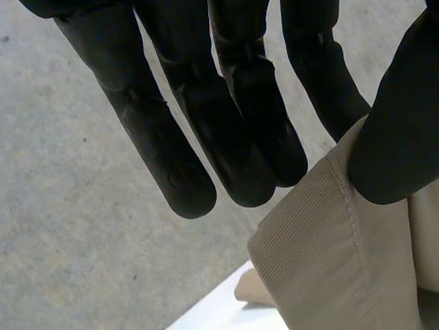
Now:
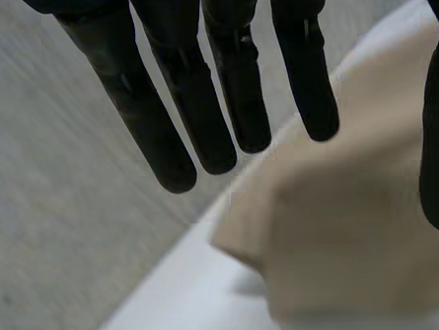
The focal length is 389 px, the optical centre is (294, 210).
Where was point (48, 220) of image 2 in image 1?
[167, 226]
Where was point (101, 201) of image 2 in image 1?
[204, 216]
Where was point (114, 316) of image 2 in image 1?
[200, 302]
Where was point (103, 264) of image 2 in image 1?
[198, 262]
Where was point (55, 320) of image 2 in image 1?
[161, 297]
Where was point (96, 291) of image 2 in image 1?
[190, 282]
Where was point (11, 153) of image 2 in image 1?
[151, 176]
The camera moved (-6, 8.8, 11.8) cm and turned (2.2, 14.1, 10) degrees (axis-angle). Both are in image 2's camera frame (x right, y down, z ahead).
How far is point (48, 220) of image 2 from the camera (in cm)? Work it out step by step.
Match in image 1: (167, 226)
Lens distortion: small
With the camera's turn undone = (167, 226) rotated by (-2.2, -14.1, -10) degrees = (56, 278)
Disparity in y = 278 - 220 = 58 px
Pixels from centre = 278 - 210 = 68 px
Depth = (focal length * move down - pixels from centre * move ahead) / disparity = (389 * 8.8 - 68 * 11.8) / 58 = (3423.2 - 802.4) / 58 = 2620.8 / 58 = 45.2 cm
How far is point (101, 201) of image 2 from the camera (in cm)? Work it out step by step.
Match in image 1: (204, 216)
Lens distortion: small
With the camera's turn undone = (204, 216) rotated by (-2.2, -14.1, -10) degrees = (99, 258)
Disparity in y = 258 - 201 = 57 px
Pixels from centre = 258 - 210 = 48 px
Depth = (focal length * move down - pixels from centre * move ahead) / disparity = (389 * 8.8 - 48 * 11.8) / 57 = (3423.2 - 566.4) / 57 = 2856.8 / 57 = 50.1 cm
